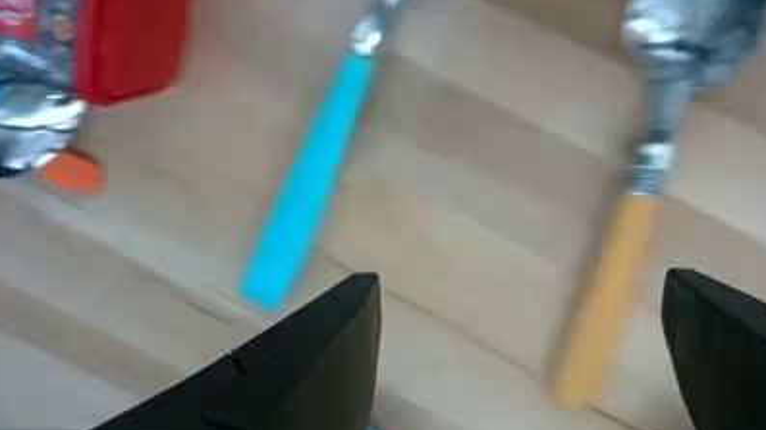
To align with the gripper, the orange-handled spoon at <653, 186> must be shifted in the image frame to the left.
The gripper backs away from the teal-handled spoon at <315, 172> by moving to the right.
